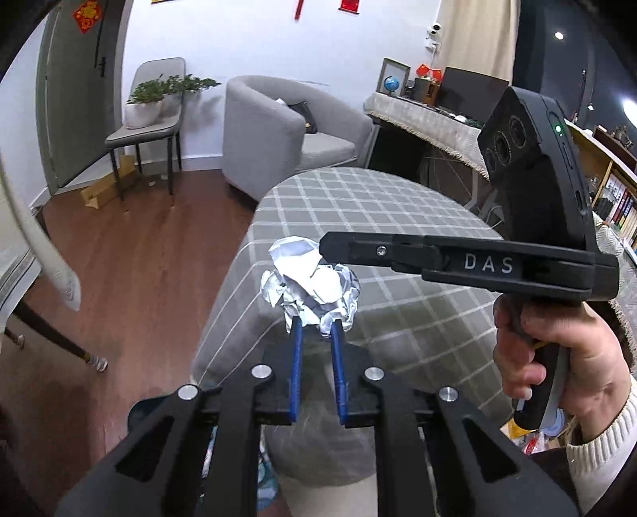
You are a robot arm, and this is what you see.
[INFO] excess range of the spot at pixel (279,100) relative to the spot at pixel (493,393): 1040 mm
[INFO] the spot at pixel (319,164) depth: 1049 mm
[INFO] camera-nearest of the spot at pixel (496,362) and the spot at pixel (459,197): the spot at pixel (496,362)
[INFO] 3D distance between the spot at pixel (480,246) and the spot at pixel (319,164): 1077 mm
